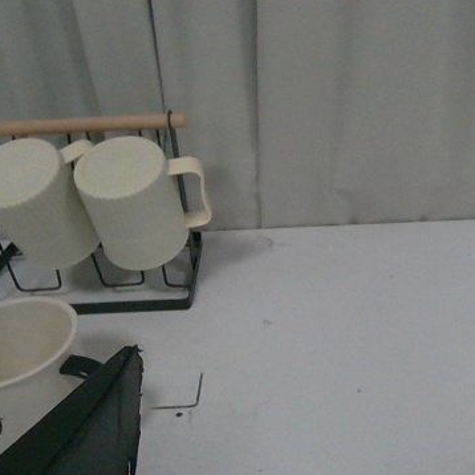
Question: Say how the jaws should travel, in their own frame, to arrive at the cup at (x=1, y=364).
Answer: 0.227 m left; 0.214 m down; 0.214 m forward

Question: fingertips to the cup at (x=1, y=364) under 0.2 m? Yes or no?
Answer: no

